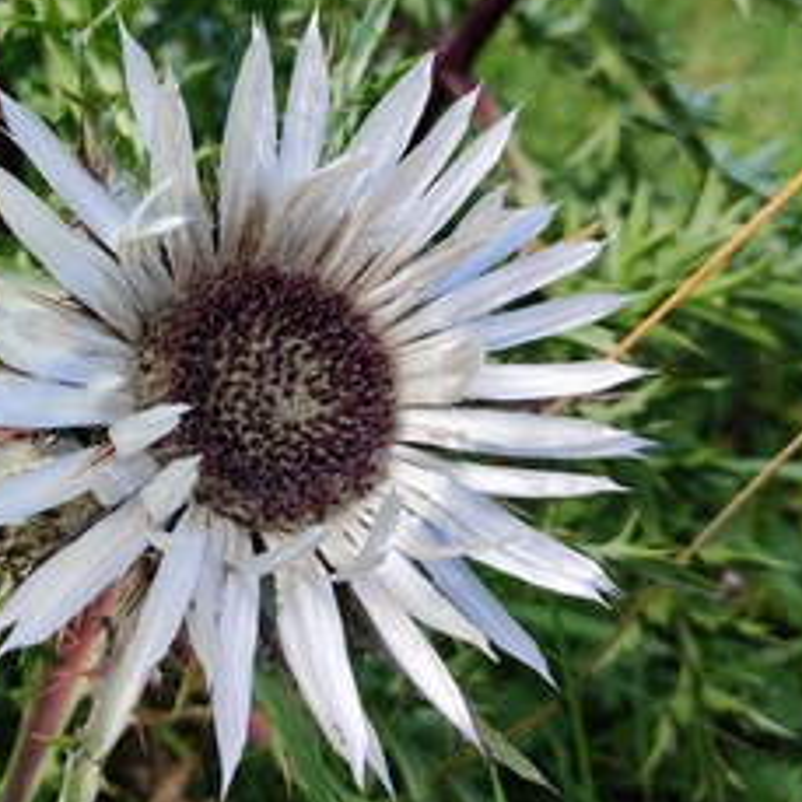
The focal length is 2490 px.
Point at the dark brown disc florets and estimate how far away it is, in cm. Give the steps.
Location: (271, 393)
Edges: (194, 288), (348, 502)
Size in pixels = √((348 - 194)² + (502 - 288)²) = 264 px
Real size ≈ 3.2 cm
Depth = focal length × real size / size in pixels = 2490 × 3.2 / 264 = 30.2 cm
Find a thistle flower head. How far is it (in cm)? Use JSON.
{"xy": [274, 393], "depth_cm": 29.8}
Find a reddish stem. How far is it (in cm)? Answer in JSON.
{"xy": [43, 730], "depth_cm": 29.8}
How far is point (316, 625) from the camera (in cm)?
27.6
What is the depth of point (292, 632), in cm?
27.5
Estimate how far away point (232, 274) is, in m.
0.301
